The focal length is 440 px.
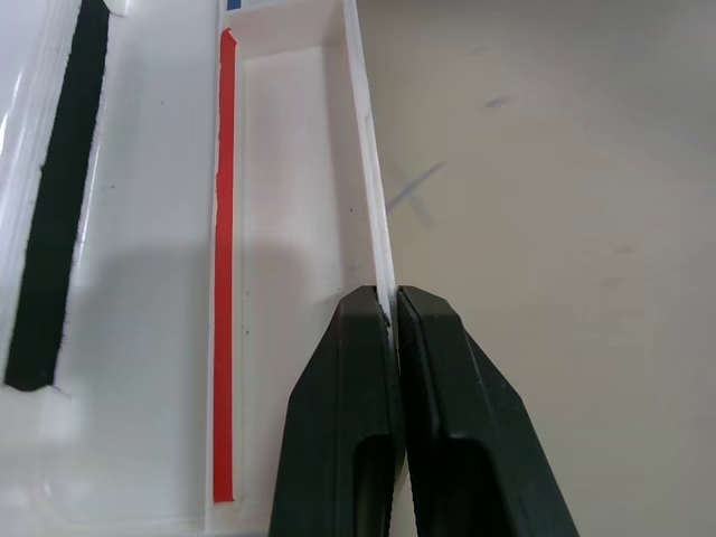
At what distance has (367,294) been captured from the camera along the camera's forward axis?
9.0 cm

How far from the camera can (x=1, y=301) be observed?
0.10 m

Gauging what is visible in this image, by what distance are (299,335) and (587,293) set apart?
7.4cm

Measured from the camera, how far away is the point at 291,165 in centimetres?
13.2

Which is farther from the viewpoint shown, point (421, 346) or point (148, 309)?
point (148, 309)

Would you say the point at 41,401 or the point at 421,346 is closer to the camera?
the point at 421,346

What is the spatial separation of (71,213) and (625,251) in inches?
5.82

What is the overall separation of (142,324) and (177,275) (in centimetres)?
1.5

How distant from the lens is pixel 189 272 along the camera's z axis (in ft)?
0.38

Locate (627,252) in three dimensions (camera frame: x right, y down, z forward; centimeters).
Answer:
(7.2, -0.5, 11.7)

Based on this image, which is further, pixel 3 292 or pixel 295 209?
pixel 295 209

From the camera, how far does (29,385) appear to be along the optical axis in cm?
9.9

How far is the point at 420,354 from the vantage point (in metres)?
0.07

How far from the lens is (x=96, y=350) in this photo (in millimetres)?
104

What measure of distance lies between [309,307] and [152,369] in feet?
0.13

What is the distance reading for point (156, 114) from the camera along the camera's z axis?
131 mm

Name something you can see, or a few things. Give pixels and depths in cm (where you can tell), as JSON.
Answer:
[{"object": "beige bench", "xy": [549, 223]}, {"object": "open white pencil case", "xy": [280, 169], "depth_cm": 13.1}, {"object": "black strip", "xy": [55, 214]}]

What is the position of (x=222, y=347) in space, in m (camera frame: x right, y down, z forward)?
(-0.033, 0.019, 0.108)
